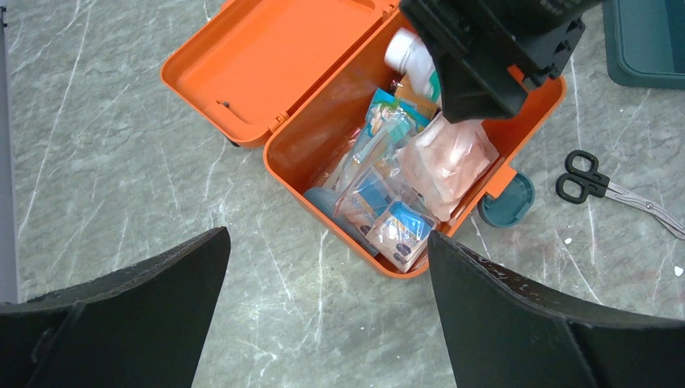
**How much farther than point (428, 23) is point (201, 175) from the camera, in cm? Just the number.**
21.0

**Distance of point (281, 343) from the lens, in cm? Just the number.**
35.6

**Please report the distance between the lens and point (216, 326). (Unit: cm) Just the number.**
36.5

**Give the depth of point (170, 71) relative to the camera. (Unit: cm) Just the number.**
35.2

**Estimate how far from the lens point (68, 217) is. (Unit: cm) Just the number.**
40.9

**Find the depth of point (281, 318). (Unit: cm) Just the number.**
36.3

